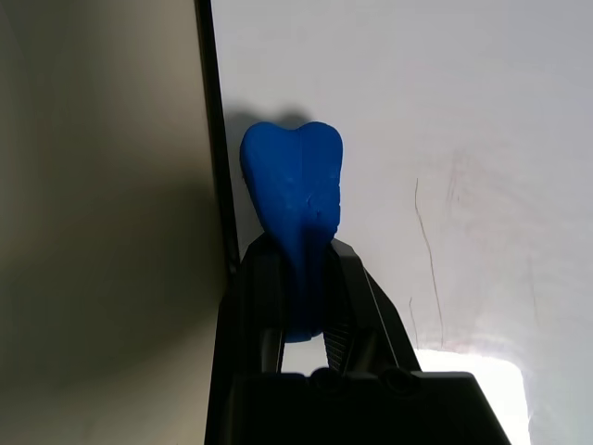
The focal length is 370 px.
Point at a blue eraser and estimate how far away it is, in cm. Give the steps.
Pixel: (291, 167)
Edge pixels: (291, 130), (291, 340)
Apparent size = 340 - 130 = 210 px
Actual size ≈ 6.8 cm
Distance = focal length · actual size / apparent size = 370 · 6.8 / 210 = 12.0 cm
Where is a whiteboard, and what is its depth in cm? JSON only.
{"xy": [461, 97], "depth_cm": 15.3}
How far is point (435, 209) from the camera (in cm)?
15.4
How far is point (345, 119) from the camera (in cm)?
15.1
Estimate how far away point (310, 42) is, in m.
0.150
